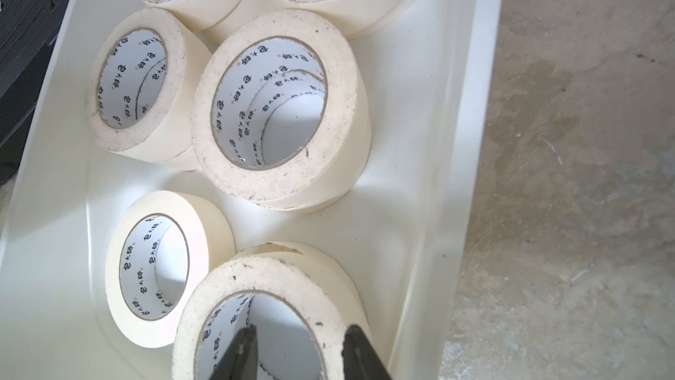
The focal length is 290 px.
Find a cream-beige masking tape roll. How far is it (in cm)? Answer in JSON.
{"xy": [152, 57], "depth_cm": 26.9}
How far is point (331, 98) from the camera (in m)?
0.158
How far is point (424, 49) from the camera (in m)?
0.214
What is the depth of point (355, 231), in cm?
21.3
